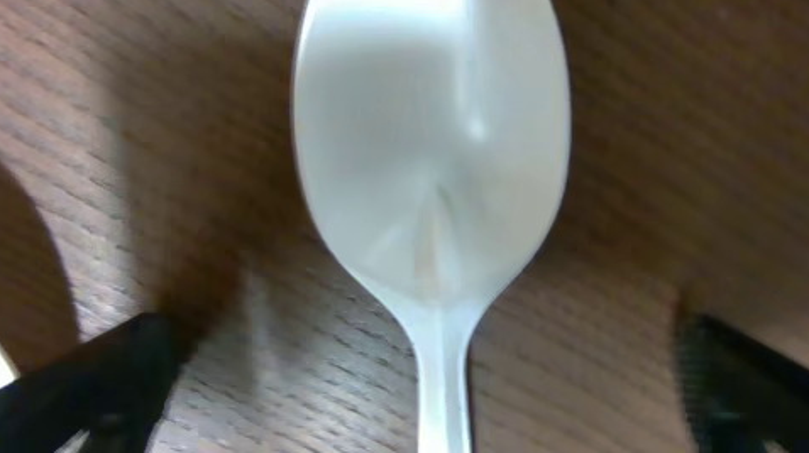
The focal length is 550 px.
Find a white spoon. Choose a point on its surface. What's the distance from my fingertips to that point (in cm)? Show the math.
Where the fingertips would meet: pixel (414, 344), depth ≈ 9.5 cm
White spoon: pixel (432, 78), depth ≈ 7.5 cm
Ahead = object depth - fingertip depth = 7.5 - 9.5 = -2.0 cm
Right of the fingertips ≈ 0.3 cm
Down from the fingertips ≈ -4.3 cm
Distance = √(ahead² + right² + down²) = √((-2.0)² + 0.3² + (-4.3)²) = 4.8 cm
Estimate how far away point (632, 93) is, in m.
0.085
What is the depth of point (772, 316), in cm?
9.7
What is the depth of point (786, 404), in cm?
6.7
